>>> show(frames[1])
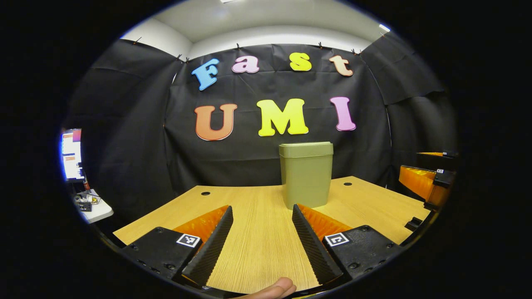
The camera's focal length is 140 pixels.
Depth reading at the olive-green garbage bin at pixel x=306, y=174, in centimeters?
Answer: 42.1 centimetres.
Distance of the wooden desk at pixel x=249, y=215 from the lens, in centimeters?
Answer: 42.8 centimetres.
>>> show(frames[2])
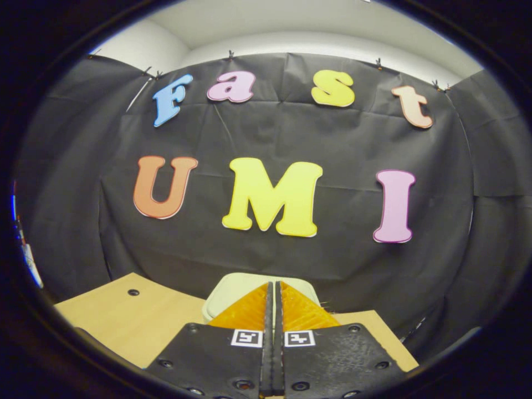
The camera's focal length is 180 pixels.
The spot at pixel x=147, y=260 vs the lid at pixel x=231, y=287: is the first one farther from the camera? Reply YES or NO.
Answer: YES.
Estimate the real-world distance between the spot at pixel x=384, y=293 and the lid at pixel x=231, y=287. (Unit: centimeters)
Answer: 61.7 centimetres.
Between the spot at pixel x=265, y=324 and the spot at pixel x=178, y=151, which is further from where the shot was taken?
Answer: The spot at pixel x=178, y=151.
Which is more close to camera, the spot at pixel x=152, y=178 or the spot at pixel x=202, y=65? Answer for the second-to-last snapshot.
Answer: The spot at pixel x=152, y=178.
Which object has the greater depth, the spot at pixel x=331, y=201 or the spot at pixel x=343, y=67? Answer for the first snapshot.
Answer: The spot at pixel x=343, y=67.
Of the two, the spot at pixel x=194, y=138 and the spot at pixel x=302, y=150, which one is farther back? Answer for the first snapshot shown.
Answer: The spot at pixel x=194, y=138.
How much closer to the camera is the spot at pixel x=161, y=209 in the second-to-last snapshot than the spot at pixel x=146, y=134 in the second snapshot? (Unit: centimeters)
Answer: 28.0 centimetres.
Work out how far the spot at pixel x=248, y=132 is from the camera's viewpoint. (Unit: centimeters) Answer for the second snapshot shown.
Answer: 65.6 centimetres.
